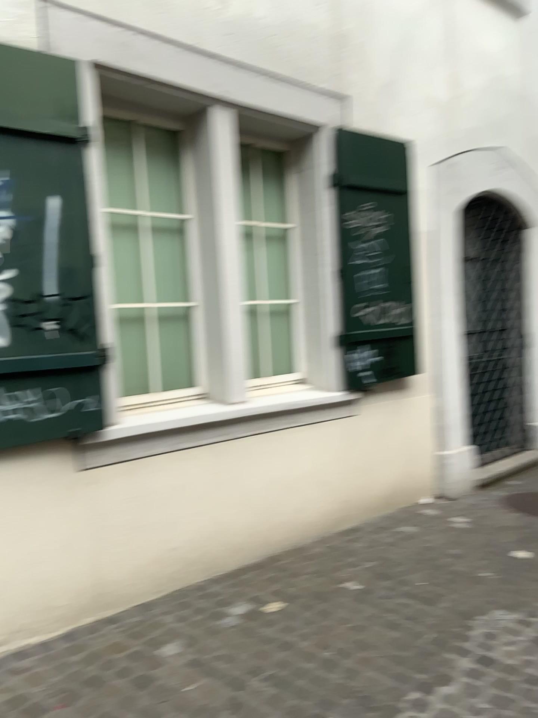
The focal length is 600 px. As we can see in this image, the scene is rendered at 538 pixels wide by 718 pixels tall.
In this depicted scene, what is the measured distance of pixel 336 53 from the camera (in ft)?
12.5

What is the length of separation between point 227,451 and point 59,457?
0.96m

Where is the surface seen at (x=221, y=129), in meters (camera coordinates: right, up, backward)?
(-0.26, 1.23, -3.31)

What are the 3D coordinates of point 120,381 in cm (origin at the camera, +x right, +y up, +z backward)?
(-81, -17, -329)

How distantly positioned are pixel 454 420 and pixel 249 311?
1.97 meters

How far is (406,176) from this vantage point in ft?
14.2

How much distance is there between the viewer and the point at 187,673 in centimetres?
232

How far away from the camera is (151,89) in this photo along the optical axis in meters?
3.05

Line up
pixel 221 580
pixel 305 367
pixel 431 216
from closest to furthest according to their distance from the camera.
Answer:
pixel 221 580 → pixel 305 367 → pixel 431 216

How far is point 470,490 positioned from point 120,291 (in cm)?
318

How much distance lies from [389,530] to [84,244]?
8.49ft

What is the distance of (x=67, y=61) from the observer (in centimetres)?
266

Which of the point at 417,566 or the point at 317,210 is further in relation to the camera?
the point at 317,210

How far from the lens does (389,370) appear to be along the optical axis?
4.12 meters

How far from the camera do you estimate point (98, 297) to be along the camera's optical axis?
2688mm

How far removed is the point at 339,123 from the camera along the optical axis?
12.6 feet

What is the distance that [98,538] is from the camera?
2.79 meters

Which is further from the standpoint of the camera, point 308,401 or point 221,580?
point 308,401

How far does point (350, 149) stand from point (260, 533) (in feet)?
8.09

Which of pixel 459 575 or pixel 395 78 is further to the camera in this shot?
pixel 395 78

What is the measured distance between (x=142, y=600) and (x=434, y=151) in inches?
143

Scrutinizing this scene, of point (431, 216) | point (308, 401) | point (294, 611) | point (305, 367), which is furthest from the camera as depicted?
point (431, 216)

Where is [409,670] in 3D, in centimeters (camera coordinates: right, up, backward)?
(55, -124, -232)
